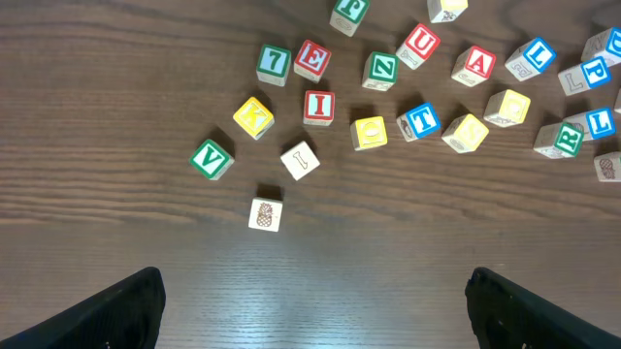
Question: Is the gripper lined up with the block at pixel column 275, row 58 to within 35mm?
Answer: no

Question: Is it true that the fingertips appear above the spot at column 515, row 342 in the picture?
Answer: yes

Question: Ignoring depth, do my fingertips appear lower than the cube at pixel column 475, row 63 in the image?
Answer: yes

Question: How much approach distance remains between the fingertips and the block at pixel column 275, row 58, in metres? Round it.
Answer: 0.27m

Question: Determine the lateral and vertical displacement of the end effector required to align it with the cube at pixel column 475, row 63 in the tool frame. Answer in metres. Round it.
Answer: 0.18m to the right; 0.03m up

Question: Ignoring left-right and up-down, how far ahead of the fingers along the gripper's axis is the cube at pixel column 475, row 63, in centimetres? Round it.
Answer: 29cm

